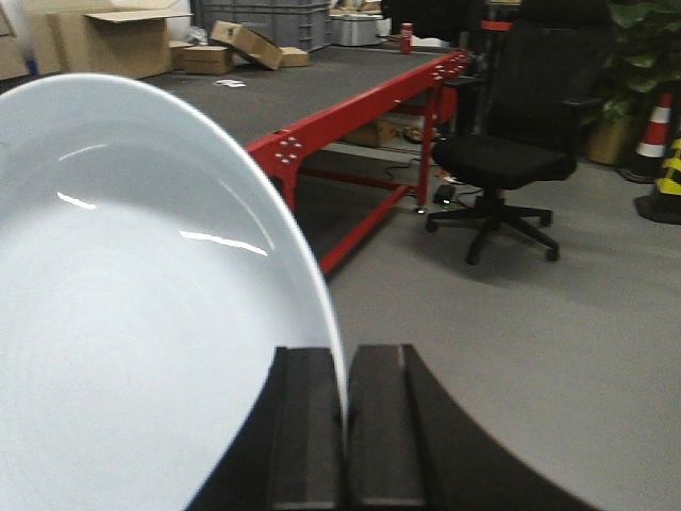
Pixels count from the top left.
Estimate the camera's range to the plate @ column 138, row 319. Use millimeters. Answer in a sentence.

In camera coordinates, the plate @ column 138, row 319 has a depth of 168 mm.

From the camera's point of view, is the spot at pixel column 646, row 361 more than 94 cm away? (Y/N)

Y

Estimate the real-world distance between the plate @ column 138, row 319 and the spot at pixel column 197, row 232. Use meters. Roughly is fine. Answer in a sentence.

The spot at pixel column 197, row 232 lies at a distance from the plate @ column 138, row 319 of about 0.03 m.

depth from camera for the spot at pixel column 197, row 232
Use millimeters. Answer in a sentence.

The z-distance from the camera to the spot at pixel column 197, row 232 is 168 mm.

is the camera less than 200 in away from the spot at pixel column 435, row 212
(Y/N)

Y

